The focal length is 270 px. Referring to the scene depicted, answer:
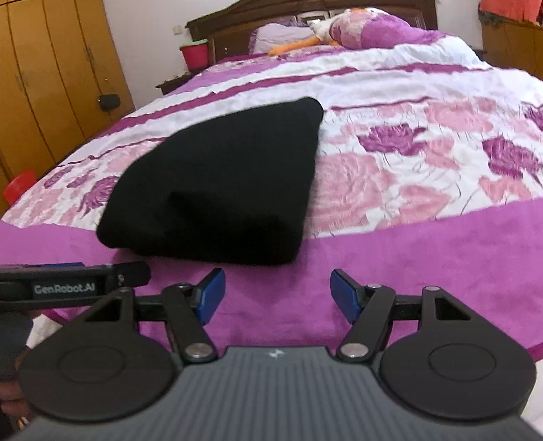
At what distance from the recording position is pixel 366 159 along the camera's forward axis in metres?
0.266

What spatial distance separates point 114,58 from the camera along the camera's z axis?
201.5cm

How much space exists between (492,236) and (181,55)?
2648 millimetres

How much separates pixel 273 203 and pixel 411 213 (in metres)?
0.116

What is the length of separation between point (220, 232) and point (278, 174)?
60 mm

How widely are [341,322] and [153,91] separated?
2863 millimetres

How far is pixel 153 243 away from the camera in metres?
0.197

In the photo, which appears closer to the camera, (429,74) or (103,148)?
(429,74)

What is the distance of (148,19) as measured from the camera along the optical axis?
1802 millimetres

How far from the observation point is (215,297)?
0.370 feet

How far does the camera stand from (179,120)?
557 mm

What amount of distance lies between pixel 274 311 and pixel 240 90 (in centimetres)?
66.9

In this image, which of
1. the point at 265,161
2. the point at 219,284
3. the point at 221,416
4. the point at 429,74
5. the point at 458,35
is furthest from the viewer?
the point at 458,35

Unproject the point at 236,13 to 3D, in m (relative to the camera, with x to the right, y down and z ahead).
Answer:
(-0.303, -1.704, 1.691)

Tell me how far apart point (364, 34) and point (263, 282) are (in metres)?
1.174

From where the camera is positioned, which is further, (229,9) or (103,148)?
(229,9)

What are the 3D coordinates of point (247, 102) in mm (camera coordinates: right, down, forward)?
(-51, -242, 510)

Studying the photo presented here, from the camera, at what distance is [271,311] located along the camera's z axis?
17.5cm

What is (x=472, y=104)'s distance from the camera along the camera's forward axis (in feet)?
1.008

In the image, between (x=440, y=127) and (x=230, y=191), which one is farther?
(x=440, y=127)

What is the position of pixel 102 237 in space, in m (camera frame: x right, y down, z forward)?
(-0.159, 0.017, 0.213)

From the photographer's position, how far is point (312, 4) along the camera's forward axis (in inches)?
61.83

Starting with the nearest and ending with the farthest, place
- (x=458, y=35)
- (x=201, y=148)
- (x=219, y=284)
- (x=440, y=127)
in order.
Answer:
(x=219, y=284) → (x=201, y=148) → (x=440, y=127) → (x=458, y=35)
